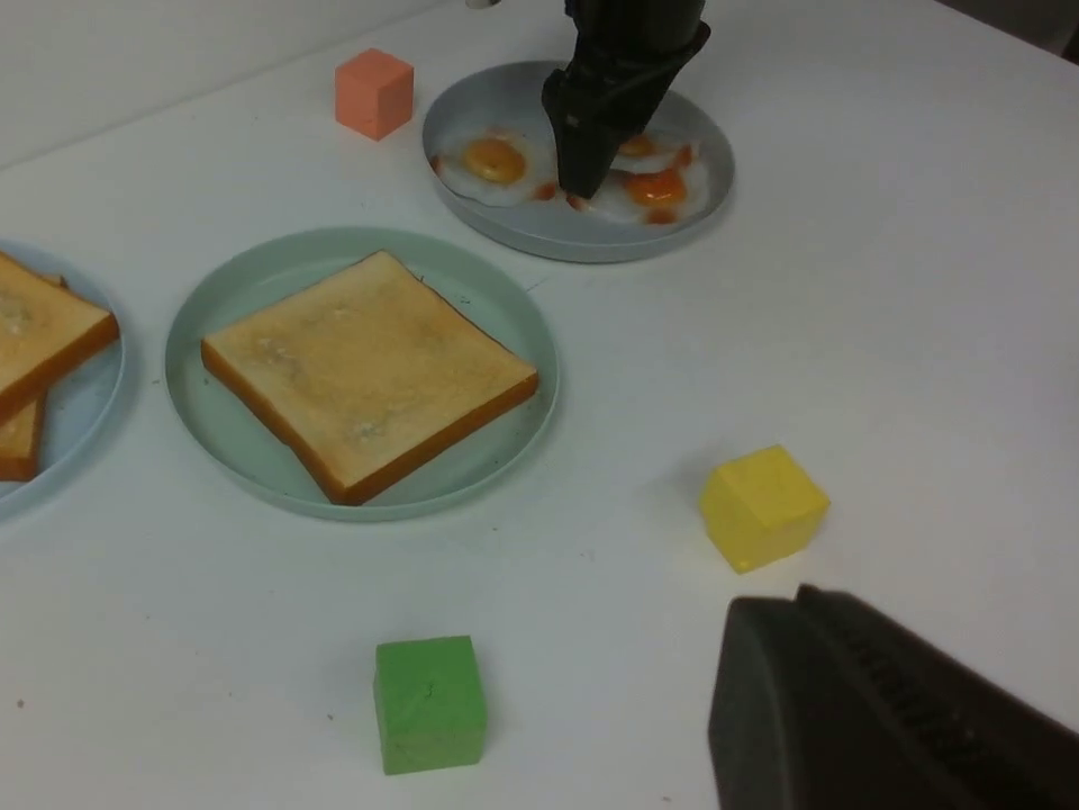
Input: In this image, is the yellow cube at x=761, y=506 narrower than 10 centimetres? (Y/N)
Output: Y
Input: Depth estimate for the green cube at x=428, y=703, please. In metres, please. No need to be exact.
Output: 0.34 metres from the camera.
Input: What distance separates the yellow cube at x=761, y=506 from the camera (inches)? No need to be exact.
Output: 16 inches or so.
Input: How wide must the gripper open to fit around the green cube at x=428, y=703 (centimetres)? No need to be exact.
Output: About 4 centimetres across.
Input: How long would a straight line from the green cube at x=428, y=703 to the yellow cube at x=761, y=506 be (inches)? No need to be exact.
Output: roughly 6 inches
